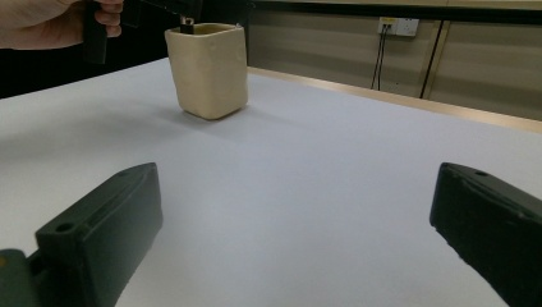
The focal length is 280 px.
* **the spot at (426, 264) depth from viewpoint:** 18 centimetres
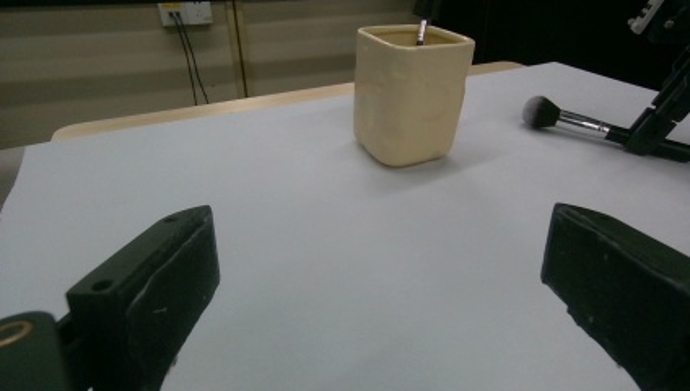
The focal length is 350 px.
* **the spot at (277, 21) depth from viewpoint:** 144 centimetres
